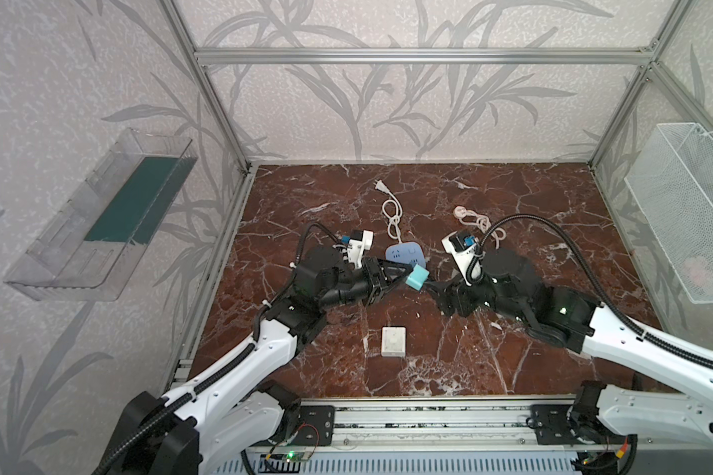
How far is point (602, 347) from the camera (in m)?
0.498
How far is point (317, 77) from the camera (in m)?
1.036
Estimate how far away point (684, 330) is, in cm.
89.7
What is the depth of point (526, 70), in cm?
103.6
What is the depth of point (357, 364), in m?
0.836
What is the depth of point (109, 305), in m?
0.722
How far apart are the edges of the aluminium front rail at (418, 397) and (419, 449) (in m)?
0.092
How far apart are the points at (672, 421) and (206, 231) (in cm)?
112.2
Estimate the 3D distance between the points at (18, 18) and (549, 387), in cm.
115.2
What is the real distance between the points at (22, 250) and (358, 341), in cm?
61.9
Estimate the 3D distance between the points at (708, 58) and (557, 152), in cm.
50.0
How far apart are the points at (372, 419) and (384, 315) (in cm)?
22.2
